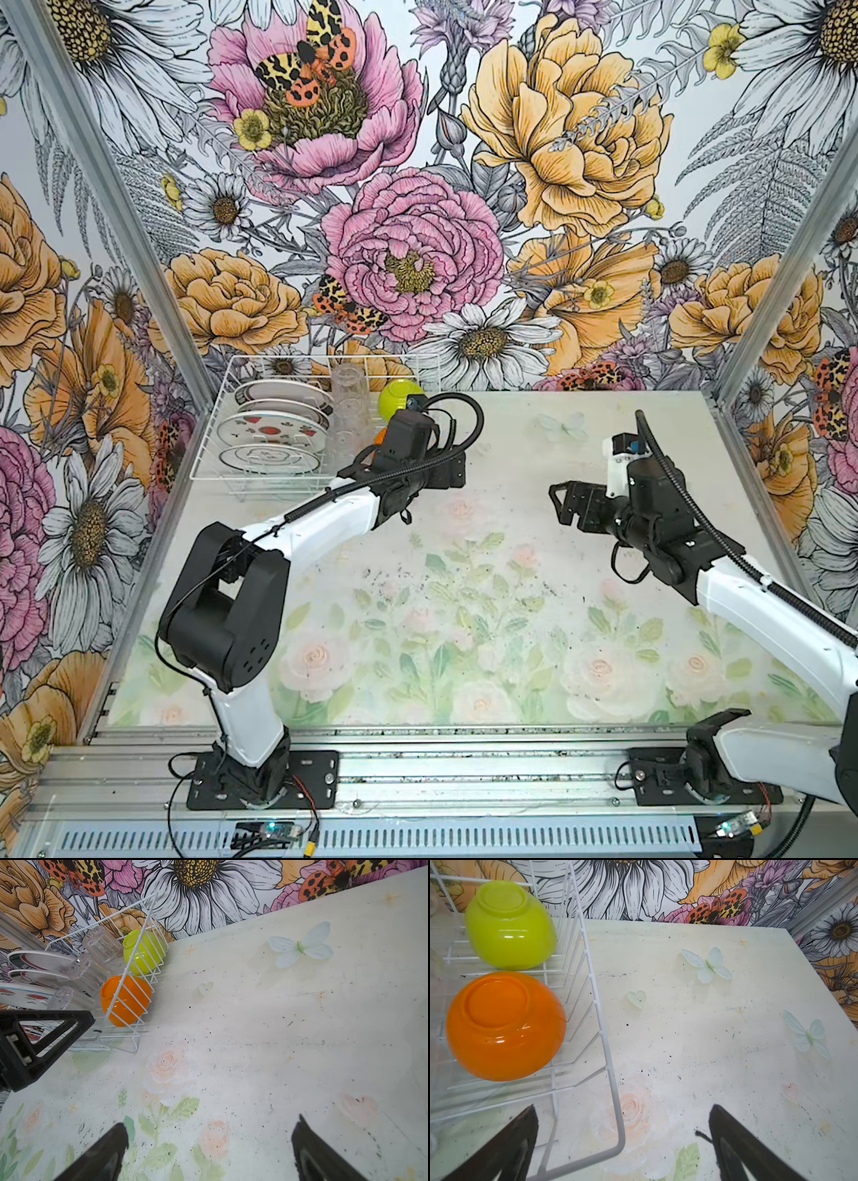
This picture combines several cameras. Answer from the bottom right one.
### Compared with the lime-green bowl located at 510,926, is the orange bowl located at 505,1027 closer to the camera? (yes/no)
Yes.

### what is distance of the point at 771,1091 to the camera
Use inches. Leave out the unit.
12.6

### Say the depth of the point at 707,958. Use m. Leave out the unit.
0.401

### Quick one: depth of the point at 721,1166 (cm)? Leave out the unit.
9.5

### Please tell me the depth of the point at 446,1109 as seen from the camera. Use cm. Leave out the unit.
16.9

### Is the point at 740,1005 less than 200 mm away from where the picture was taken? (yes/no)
No.

